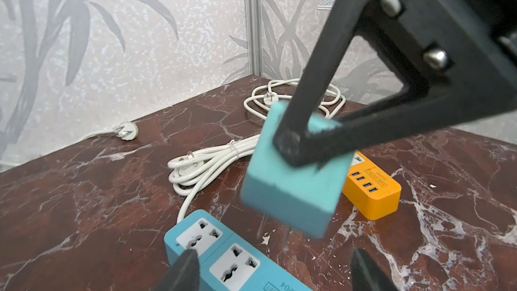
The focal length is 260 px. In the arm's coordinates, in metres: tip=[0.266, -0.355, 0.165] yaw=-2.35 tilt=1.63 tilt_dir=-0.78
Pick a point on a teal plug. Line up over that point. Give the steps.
Teal plug: pixel (296, 194)
Going straight down, the gripper lands: below the image
Error right in the image ≈ 0.009 m
Error up in the image ≈ 0.019 m
Image right, in the arm's axes = (cos(yaw), sin(yaw)) = (cos(-2.35), sin(-2.35)) = (-0.703, -0.711)
Image up, in the arm's axes = (-sin(yaw), cos(yaw)) = (0.711, -0.703)
Move = error right × image right + error up × image up = 0.009 × (-0.703, -0.711) + 0.019 × (0.711, -0.703) = (0.007, -0.020) m
Target = tip + move = (0.266, -0.355) + (0.007, -0.020) = (0.273, -0.375) m
Distance to move = √(0.007² + (-0.020)²) = 0.021 m
Lined up to begin with (within 0.02 m)? 0.021 ≥ 0.02, so no
